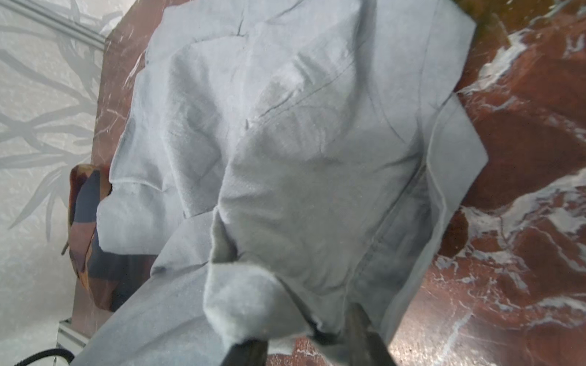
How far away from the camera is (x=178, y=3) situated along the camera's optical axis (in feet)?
1.51

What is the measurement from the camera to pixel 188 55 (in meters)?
0.37

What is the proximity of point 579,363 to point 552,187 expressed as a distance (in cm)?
8.5

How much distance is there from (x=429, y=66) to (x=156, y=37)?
1.650 ft

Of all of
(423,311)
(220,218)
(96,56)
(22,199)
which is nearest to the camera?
(220,218)

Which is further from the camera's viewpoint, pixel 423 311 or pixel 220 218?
pixel 423 311

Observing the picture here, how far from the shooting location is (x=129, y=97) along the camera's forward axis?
1.805ft

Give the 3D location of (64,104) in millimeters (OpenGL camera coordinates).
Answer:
(-622, 203, -700)

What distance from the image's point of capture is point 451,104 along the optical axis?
15.7cm

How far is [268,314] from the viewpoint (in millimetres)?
86

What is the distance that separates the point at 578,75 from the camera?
0.435 feet

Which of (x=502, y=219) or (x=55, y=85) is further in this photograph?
(x=55, y=85)

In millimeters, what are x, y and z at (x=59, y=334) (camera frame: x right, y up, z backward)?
(-562, -342, -639)

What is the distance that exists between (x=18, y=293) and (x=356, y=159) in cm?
83.3

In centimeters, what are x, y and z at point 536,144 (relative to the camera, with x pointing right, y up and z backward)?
(14.7, 2.2, -14.1)

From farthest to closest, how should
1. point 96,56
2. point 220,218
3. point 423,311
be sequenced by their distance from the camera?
point 96,56
point 423,311
point 220,218

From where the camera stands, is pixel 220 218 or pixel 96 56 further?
pixel 96 56

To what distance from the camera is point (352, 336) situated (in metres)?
0.08

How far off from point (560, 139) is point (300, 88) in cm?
15.7

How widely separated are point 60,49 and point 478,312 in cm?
102.8

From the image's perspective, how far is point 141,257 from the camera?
424 mm

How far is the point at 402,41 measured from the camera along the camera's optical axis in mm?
157

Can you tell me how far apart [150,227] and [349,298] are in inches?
13.89
